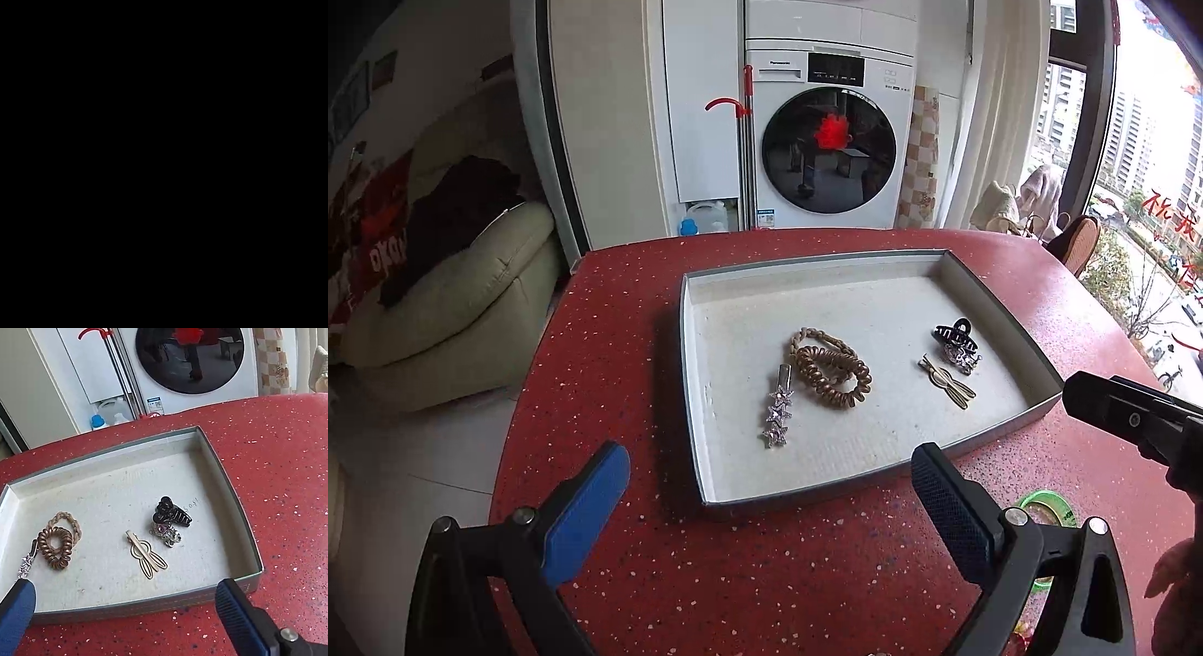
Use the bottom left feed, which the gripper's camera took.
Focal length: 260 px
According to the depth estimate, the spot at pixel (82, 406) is 111.0 cm from the camera.
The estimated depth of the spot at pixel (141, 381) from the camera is 113.4 cm.
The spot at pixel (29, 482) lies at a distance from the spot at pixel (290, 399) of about 45.7 cm.
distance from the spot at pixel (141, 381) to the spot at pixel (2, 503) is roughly 99.5 cm
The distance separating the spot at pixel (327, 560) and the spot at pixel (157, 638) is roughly 17.0 cm.
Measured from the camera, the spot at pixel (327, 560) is 19.8 cm away.
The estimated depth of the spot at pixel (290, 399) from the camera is 39.9 cm.
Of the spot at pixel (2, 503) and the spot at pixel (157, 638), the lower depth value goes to the spot at pixel (157, 638).
